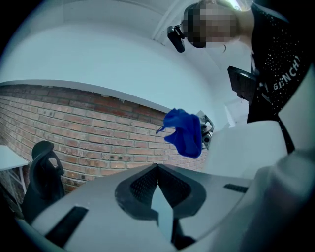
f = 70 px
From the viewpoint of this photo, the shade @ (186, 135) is 174 mm away.
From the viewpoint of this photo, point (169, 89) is 744 mm away.
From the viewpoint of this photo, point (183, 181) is 60 mm away.
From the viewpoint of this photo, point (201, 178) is 60 mm away.
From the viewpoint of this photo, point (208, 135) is 227 mm away.
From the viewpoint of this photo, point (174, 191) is 68 mm away.
